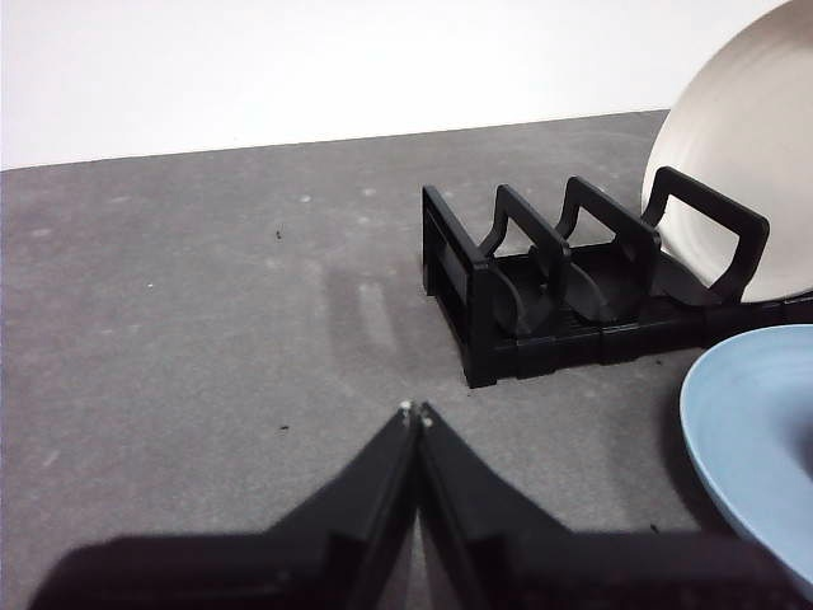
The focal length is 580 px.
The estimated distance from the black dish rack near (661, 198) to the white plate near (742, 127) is 7.0 centimetres.
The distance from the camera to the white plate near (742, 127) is 40.1 centimetres.
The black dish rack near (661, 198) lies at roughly 41.2 centimetres from the camera.
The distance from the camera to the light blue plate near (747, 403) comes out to 30.3 centimetres.
